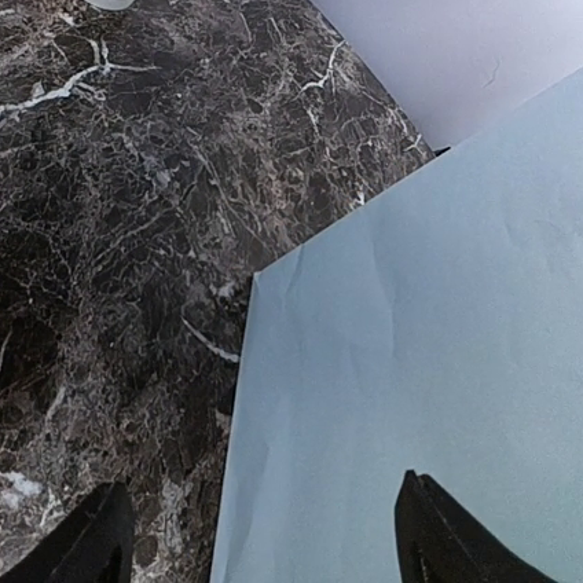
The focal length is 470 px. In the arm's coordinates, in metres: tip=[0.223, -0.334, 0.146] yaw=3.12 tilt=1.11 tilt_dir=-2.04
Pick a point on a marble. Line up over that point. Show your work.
Marble: pixel (66, 180)
Spot straight below the gripper: (70, 493)
Gap right in the picture ≈ -0.028 m
Gap up in the picture ≈ 0.158 m
Picture right, in the arm's axes = (cos(yaw), sin(yaw)) = (cos(3.12), sin(3.12)) = (-1.000, 0.022)
Picture up, in the arm's axes = (-sin(yaw), cos(yaw)) = (-0.022, -1.000)
Move = gap right × picture right + gap up × picture up = -0.028 × (-1.000, 0.022) + 0.158 × (-0.022, -1.000) = (0.025, -0.159) m
New position = tip + move = (0.223, -0.334) + (0.025, -0.159) = (0.248, -0.493) m
Length of the move = √(0.025² + (-0.159)²) = 0.161 m
Lined up before the move (within 0.02 m)? 0.161 ≥ 0.02, so no
